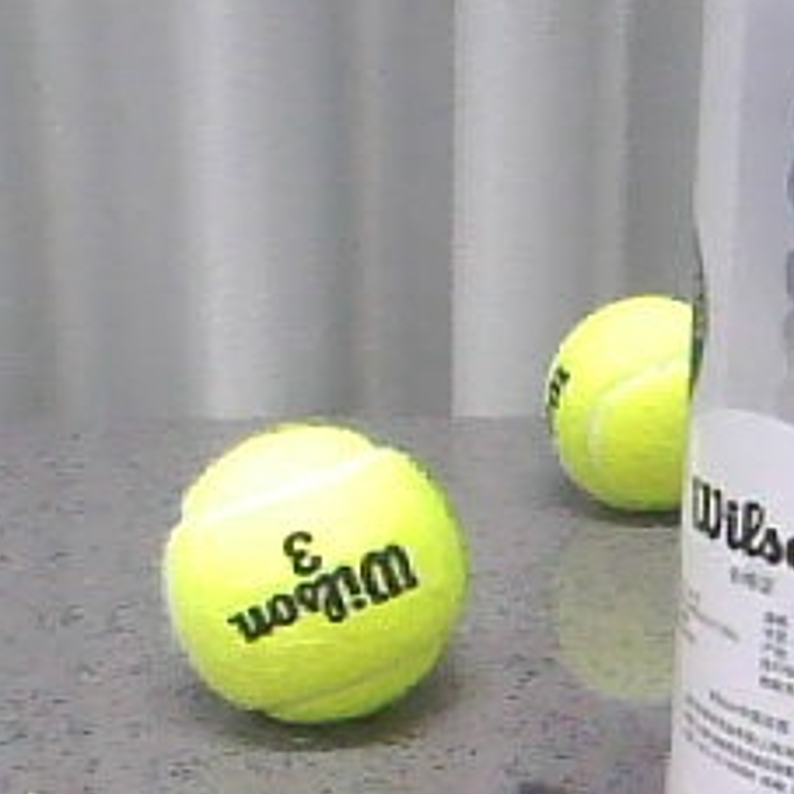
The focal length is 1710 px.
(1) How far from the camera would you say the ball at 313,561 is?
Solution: 14.3 inches
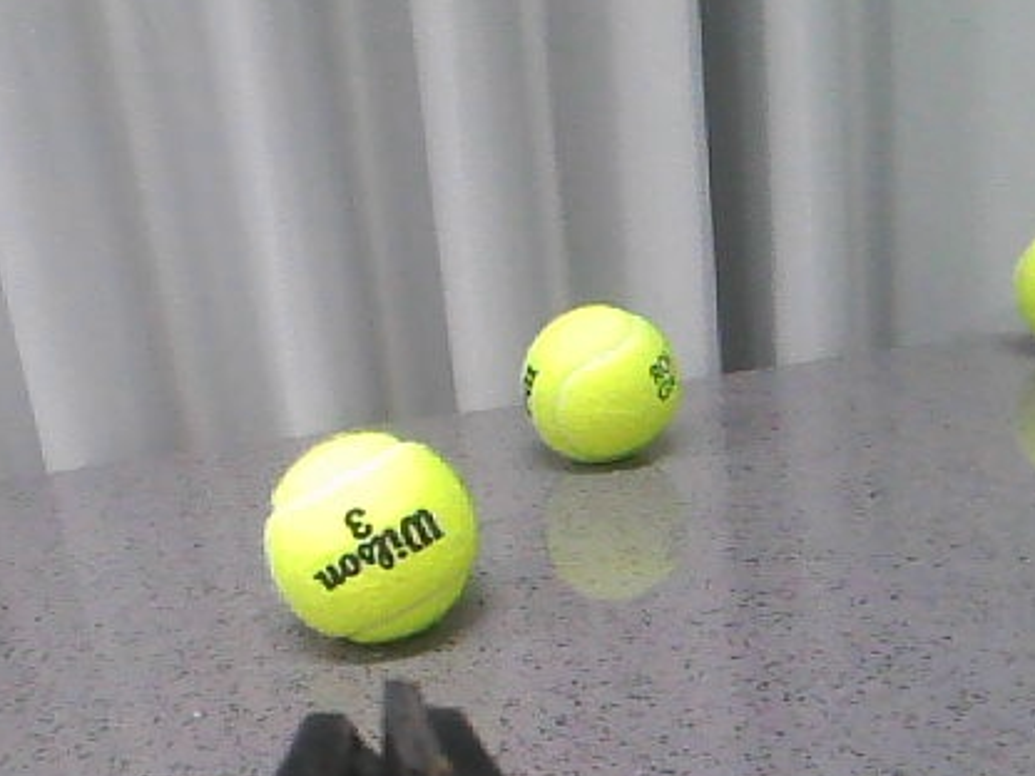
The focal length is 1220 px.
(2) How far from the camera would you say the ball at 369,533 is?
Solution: 14.4 inches
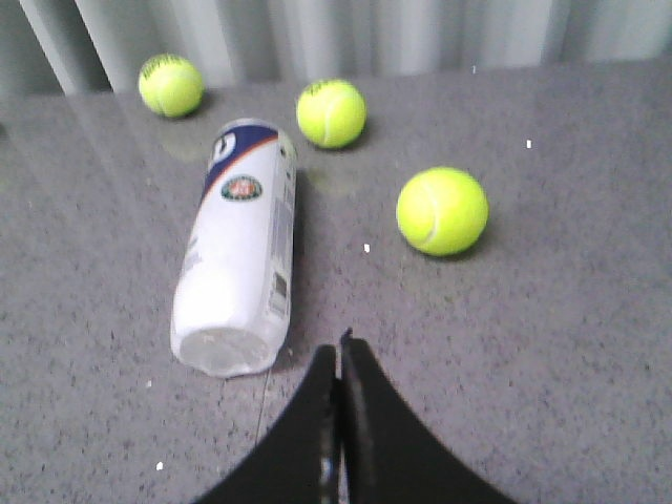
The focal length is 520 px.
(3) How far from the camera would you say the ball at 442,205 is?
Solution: 14.3 inches
